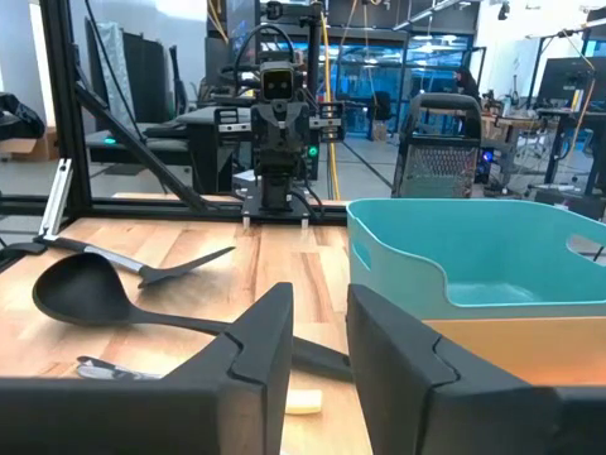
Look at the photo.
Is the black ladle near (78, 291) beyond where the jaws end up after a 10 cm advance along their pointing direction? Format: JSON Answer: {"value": true}
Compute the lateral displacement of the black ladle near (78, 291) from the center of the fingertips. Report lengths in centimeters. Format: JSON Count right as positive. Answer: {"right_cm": -22.5}
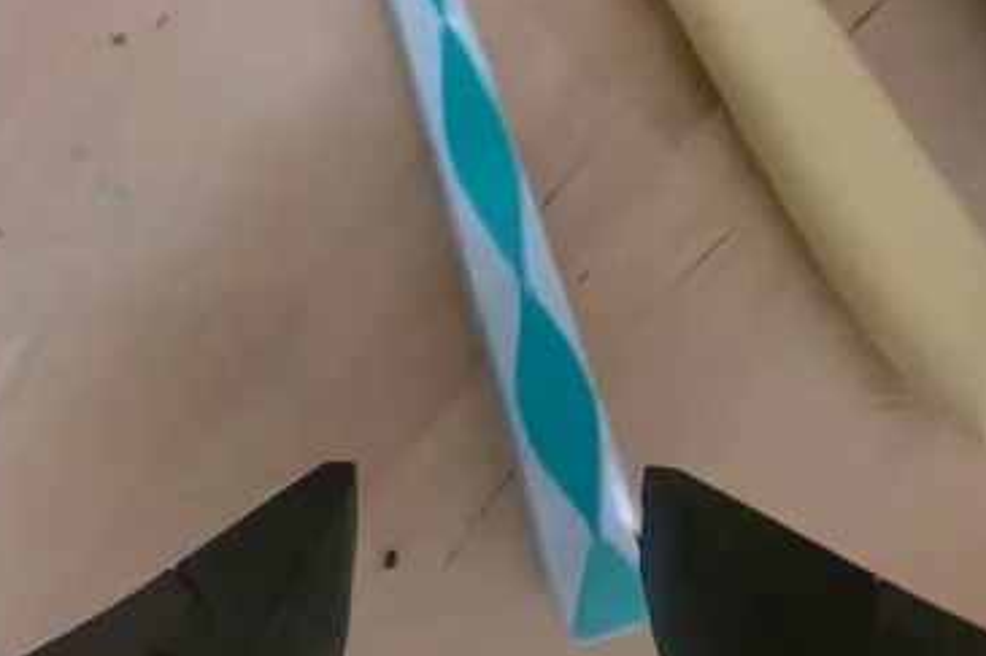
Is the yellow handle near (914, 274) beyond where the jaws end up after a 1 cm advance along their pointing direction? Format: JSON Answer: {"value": true}
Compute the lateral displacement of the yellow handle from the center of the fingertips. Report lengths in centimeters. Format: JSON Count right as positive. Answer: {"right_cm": 5.6}
